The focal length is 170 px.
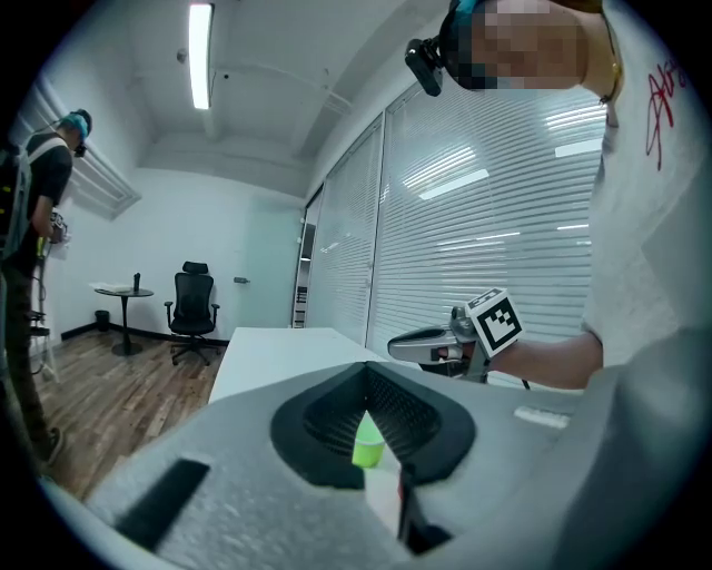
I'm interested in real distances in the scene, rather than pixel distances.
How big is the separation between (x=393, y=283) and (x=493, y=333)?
23.30 inches

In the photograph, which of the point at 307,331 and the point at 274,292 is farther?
the point at 274,292

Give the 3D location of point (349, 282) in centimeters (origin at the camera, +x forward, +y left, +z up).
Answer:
(107.4, 8.6, 0.1)

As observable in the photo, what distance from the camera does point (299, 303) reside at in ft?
8.871

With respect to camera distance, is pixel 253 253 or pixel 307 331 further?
pixel 253 253

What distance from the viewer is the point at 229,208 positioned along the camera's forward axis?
6.857 ft

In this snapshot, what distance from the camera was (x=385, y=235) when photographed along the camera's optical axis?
846 mm

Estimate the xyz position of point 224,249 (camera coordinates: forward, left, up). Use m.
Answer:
(2.076, 2.092, 0.487)

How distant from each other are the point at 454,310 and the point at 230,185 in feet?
10.941

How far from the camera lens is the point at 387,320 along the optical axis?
0.763 meters

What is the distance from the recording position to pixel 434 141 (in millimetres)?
617

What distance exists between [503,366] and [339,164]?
2023mm

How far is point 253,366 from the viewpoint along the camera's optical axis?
18.73 inches

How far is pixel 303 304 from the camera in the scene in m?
2.735

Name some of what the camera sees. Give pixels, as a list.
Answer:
- green cup (371, 448)

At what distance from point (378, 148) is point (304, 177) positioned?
237.0cm

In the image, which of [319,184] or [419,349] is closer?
[419,349]

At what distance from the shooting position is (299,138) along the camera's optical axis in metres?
2.297
